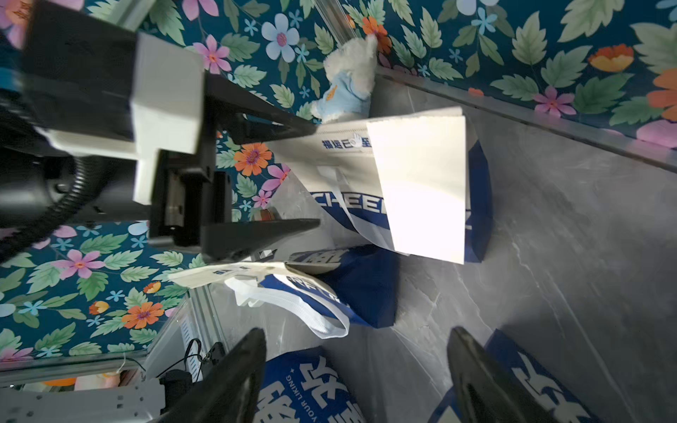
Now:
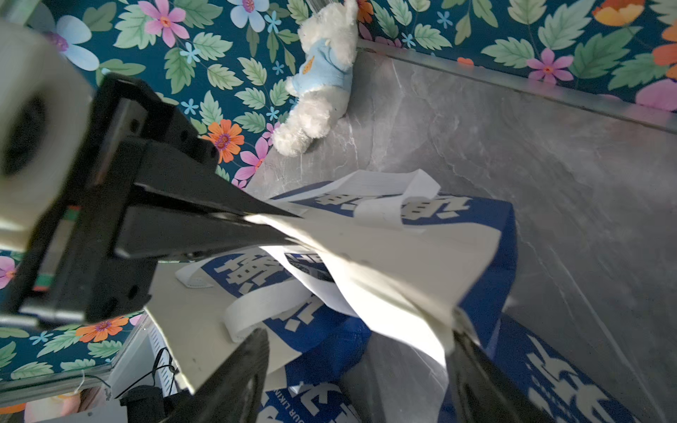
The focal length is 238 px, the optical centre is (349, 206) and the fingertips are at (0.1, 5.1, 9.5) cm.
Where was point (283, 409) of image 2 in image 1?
[296, 399]
